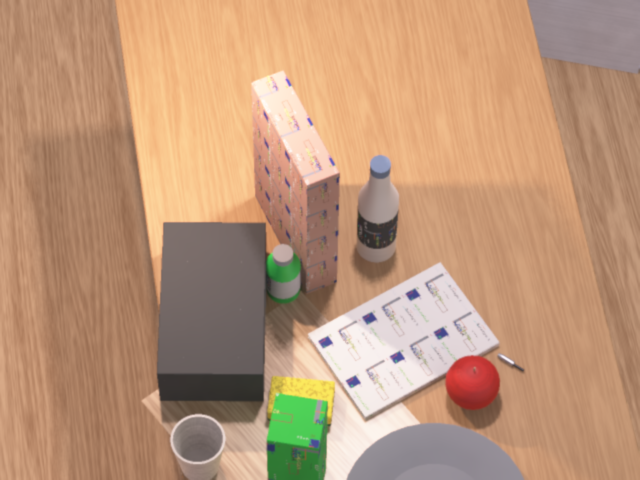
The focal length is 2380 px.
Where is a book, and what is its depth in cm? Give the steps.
Pixel: (402, 340)
Opposite edges: (336, 377), (469, 303)
Size in pixels = sqrt((469 - 336)^2 + (377 - 303)^2) = 152 px
Real size: about 23.4 cm
Distance from the camera = focal length * real size / size in pixels = 2380 * 23.4 / 152 = 366.4 cm
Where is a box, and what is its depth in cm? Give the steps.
Pixel: (212, 312)
Opposite edges: (210, 400), (213, 222)
Size in pixels = sqrt((213 - 210)^2 + (400 - 222)^2) = 178 px
Real size: about 26.6 cm
Distance from the camera = focal length * real size / size in pixels = 2380 * 26.6 / 178 = 355.7 cm
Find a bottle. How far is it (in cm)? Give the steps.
Pixel: (377, 213)
Opposite edges: (358, 207), (398, 209)
Size in pixels = sqrt((398 - 358)^2 + (209 - 207)^2) = 40 px
Real size: about 5.8 cm
Distance from the camera = focal length * real size / size in pixels = 2380 * 5.8 / 40 = 345.1 cm
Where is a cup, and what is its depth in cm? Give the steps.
Pixel: (198, 446)
Opposite edges: (172, 447), (223, 447)
Size in pixels = 223 - 172 = 51 px
Real size: about 7.3 cm
Distance from the camera = focal length * real size / size in pixels = 2380 * 7.3 / 51 = 340.7 cm
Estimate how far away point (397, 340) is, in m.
3.501
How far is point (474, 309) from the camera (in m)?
3.528
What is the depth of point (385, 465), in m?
3.398
